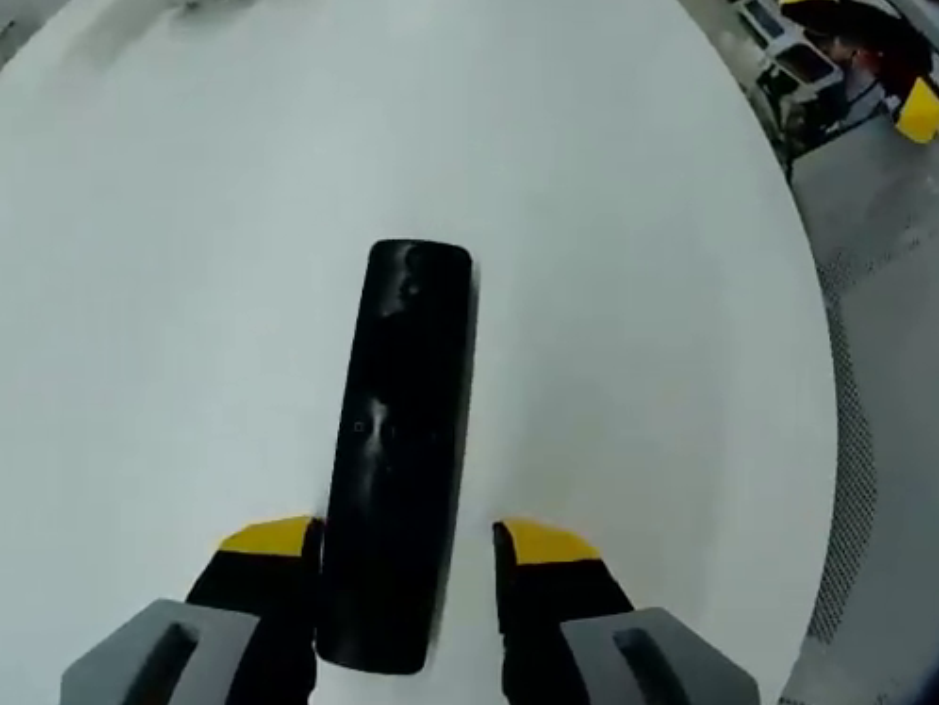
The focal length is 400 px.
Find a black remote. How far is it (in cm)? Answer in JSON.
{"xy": [389, 517], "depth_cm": 10.2}
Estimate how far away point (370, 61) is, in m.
0.19
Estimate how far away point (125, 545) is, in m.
0.11
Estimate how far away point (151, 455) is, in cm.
12.7
